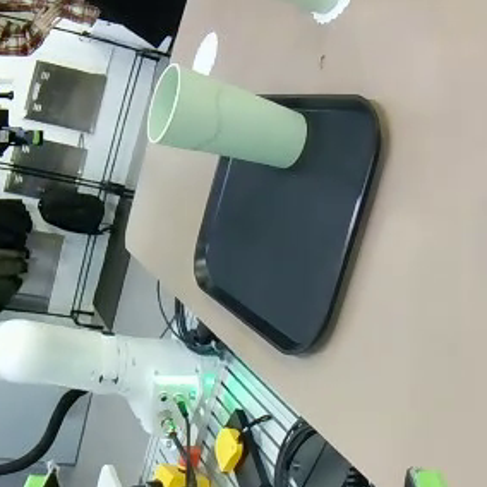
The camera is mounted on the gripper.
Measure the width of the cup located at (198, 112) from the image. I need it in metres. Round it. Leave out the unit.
0.07
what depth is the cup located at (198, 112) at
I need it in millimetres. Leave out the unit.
590
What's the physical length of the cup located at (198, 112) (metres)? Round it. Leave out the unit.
0.17
